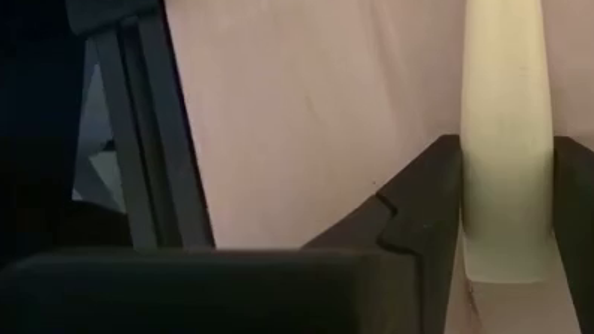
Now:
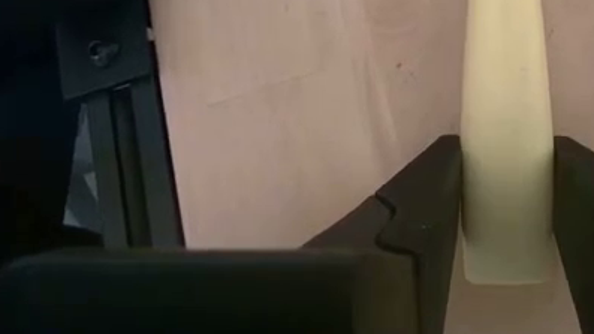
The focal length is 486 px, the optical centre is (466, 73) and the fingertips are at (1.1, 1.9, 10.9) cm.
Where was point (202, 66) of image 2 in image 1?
[208, 2]
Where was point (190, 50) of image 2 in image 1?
out of view
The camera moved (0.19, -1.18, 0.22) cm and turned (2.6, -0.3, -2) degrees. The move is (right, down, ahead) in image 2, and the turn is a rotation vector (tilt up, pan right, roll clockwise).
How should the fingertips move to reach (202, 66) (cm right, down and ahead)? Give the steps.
Same point in image 1: (208, 2)
Lens distortion: small
Corrected for the turn = (208, 2) rotated by (-2.6, 0.3, 2) degrees = (215, 16)
Parallax in y = 16 - 66 = -50 px
Pixels from centre = 16 - 73 = -57 px
Depth = (focal length * move down - pixels from centre * move ahead) / parallax = (486 * (-1.18) - (-57) * 0.22) / (-50) = (-573.48 - (-12.54)) / (-50) = -560.94 / (-50) = 11.2 cm
Right of the camera = (x - centre x) * depth / focal length = (202 - 466) * 11.2 / 486 = -6.1 cm
Down from the camera = (y - centre y) * depth / focal length = (66 - 73) * 11.2 / 486 = -0.2 cm
Offset = (right, down, depth) - fingertips = (-6.1, -0.2, 11.2) - (1.1, 1.9, 10.9) = (-7.2, -2.1, 0.3) cm
Between the fingers? no
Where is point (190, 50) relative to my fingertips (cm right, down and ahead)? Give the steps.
Same point in image 1: out of view, so can't triangulate
Depth by eye ≈ 10.7 cm
Right of the camera = (x - centre x) * depth / focal length = (190 - 466) * 10.7 / 486 = -6.1 cm
Down from the camera = (y - centre y) * depth / focal length = (50 - 73) * 10.7 / 486 = -0.5 cm
Offset = (right, down, depth) - fingertips = (-6.1, -0.5, 10.7) - (1.1, 1.9, 10.9) = (-7.2, -2.4, -0.2) cm
Between the fingers? no
